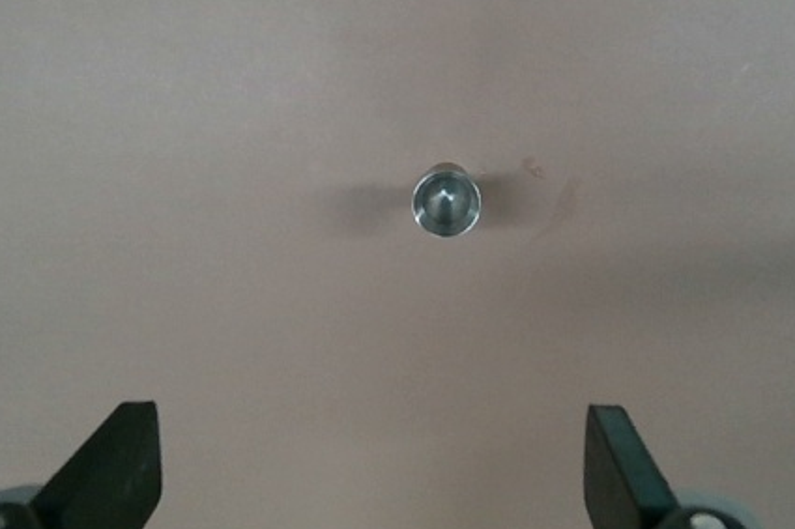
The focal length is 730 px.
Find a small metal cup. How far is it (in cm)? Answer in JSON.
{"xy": [446, 199], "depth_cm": 59.2}
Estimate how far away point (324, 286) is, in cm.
62.7
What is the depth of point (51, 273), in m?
0.629
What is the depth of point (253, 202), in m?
0.622
